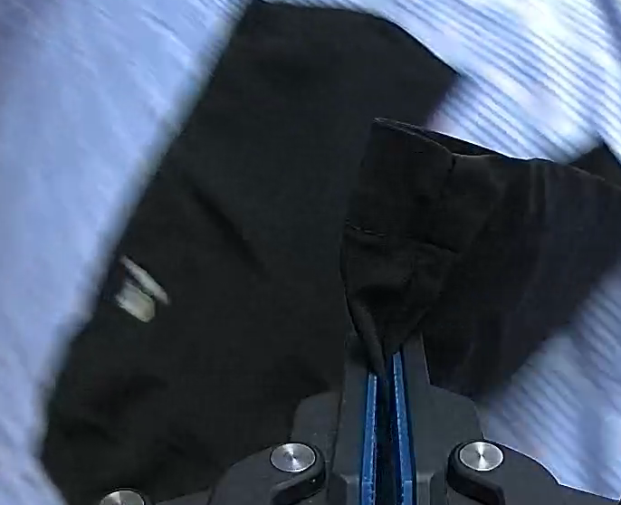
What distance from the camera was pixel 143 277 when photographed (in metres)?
0.492

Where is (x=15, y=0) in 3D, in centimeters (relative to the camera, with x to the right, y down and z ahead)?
(-69.0, -54.0, 104.3)

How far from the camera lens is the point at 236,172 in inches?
17.55

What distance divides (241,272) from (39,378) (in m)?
0.355

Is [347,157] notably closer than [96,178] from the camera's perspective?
Yes

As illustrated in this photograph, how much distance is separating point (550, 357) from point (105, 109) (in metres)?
0.570

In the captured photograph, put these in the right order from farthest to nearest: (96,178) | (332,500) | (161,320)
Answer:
(96,178) > (161,320) > (332,500)

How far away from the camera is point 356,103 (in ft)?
1.248

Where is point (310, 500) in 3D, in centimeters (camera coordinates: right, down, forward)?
(-0.1, 3.7, 7.8)

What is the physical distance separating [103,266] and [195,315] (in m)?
0.164

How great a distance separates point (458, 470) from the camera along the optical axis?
77mm

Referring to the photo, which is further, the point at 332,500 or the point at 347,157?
the point at 347,157

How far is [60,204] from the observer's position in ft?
2.123

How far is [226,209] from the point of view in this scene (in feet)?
1.446

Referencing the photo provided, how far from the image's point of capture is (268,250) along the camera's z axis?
1.323 ft

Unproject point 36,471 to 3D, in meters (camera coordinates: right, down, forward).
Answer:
(-0.329, 0.265, 0.570)

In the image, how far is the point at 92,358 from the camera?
1.694ft

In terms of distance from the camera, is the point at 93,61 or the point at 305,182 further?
the point at 93,61

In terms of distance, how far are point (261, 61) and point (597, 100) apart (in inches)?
11.28

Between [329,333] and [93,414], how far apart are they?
28.6 centimetres

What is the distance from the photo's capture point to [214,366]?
16.22 inches

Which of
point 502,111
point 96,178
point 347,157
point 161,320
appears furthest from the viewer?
point 96,178

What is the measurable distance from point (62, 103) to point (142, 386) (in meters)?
0.478
